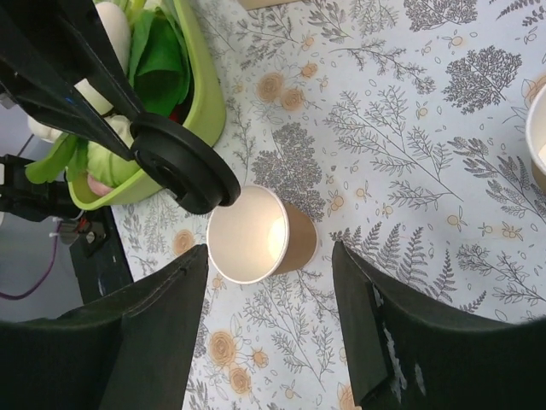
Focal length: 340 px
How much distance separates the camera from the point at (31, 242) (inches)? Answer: 27.6
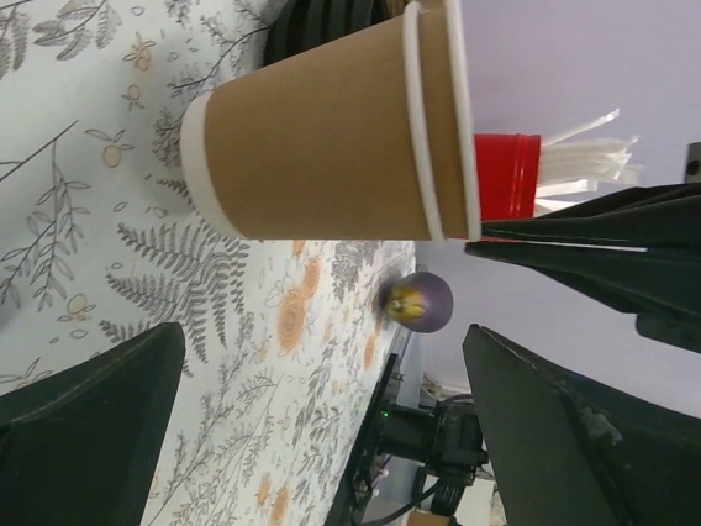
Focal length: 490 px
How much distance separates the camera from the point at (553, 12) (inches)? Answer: 21.5
